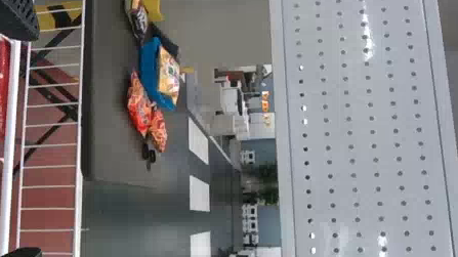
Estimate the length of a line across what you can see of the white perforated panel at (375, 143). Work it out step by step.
Actual span ≈ 19.0 cm
Opposite edges: (277, 150), (455, 139)
Span in the image = sqrt((455 - 277)^2 + (150 - 139)^2) = 178 px
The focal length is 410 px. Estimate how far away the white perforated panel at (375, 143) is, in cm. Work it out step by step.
Distance = focal length * actual span / span in the image = 410 * 19.0 / 178 = 43.8 cm
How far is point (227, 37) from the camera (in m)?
2.063
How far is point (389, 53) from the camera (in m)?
0.457
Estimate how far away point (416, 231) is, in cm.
42.0
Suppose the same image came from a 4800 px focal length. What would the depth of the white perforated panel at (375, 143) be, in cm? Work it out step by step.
Distance = focal length * actual span / span in the image = 4800 * 19.0 / 178 = 512.4 cm
